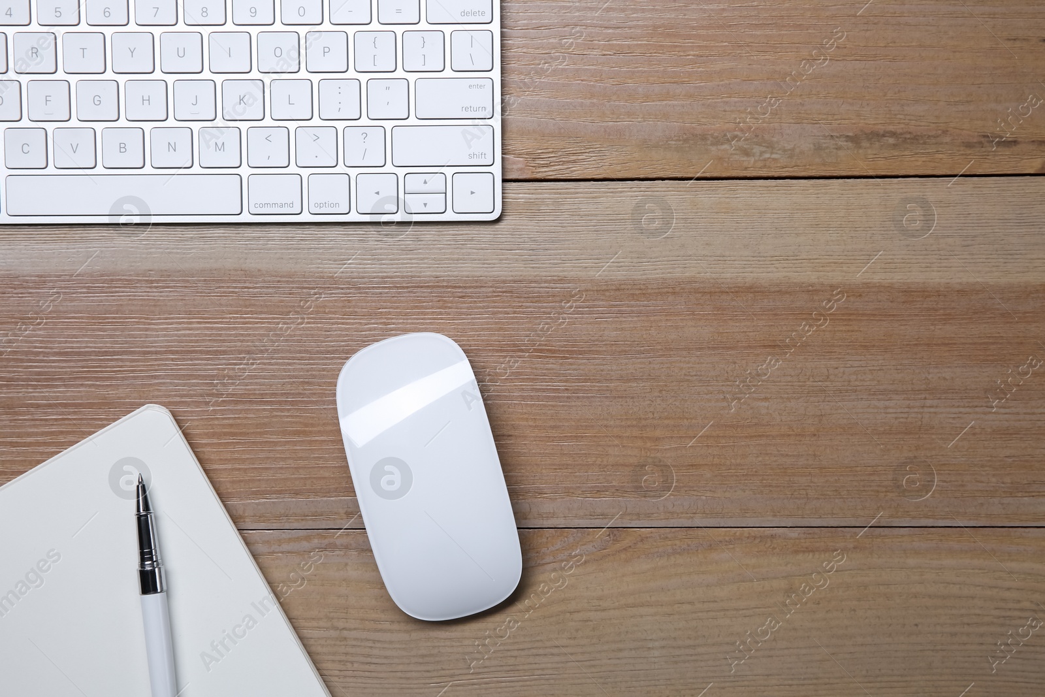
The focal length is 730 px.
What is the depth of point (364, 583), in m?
0.30
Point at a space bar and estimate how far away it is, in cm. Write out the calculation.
Location: (123, 194)
Opposite edges: (8, 194), (240, 194)
Span in the image = 240 - 8 = 232 px
Real span ≈ 9.2 cm
Depth = focal length * real span / span in the image = 730 * 9.2 / 232 = 28.9 cm
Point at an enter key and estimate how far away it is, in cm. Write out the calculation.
Location: (454, 97)
Opposite edges: (415, 97), (492, 98)
Span in the image = sqrt((492 - 415)^2 + (98 - 97)^2) = 77 px
Real span ≈ 3.1 cm
Depth = focal length * real span / span in the image = 730 * 3.1 / 77 = 29.4 cm
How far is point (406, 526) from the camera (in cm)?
27.7
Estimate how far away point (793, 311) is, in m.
0.31
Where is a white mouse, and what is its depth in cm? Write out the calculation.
Location: (428, 477)
Opposite edges: (390, 340), (465, 613)
Span in the image = sqrt((465 - 390)^2 + (613 - 340)^2) = 283 px
Real span ≈ 10.8 cm
Depth = focal length * real span / span in the image = 730 * 10.8 / 283 = 27.9 cm
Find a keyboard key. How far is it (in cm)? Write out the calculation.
Location: (442, 145)
Opposite edges: (392, 146), (494, 144)
Span in the image = sqrt((494 - 392)^2 + (146 - 144)^2) = 102 px
Real span ≈ 4.1 cm
Depth = focal length * real span / span in the image = 730 * 4.1 / 102 = 29.3 cm
